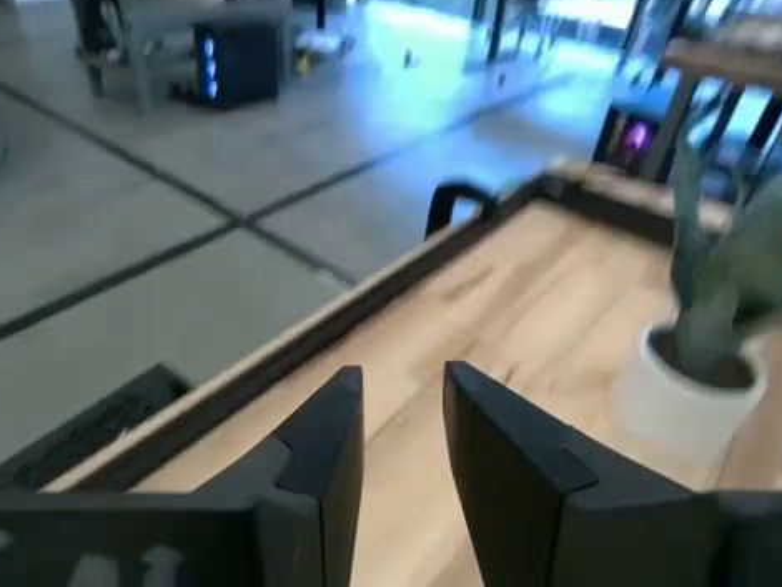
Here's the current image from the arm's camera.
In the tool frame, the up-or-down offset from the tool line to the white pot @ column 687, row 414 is 6.7 inches down.
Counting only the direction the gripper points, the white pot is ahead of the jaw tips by 10.0 inches.
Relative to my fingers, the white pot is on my right.
